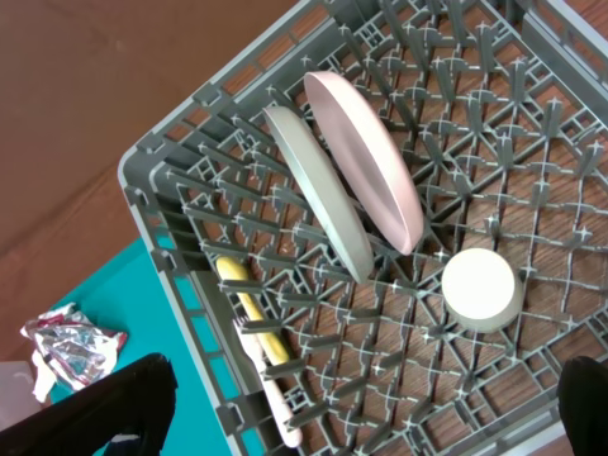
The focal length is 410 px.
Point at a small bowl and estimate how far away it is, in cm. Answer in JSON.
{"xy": [480, 285], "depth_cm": 32.9}
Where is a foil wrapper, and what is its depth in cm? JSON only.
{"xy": [79, 347], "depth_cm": 55.3}
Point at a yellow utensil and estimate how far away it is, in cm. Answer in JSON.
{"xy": [231, 267], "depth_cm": 50.1}
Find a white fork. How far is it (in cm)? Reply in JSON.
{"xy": [278, 403], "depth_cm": 45.2}
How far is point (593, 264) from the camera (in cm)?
39.8
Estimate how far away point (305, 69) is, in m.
0.525
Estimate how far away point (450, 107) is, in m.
0.472
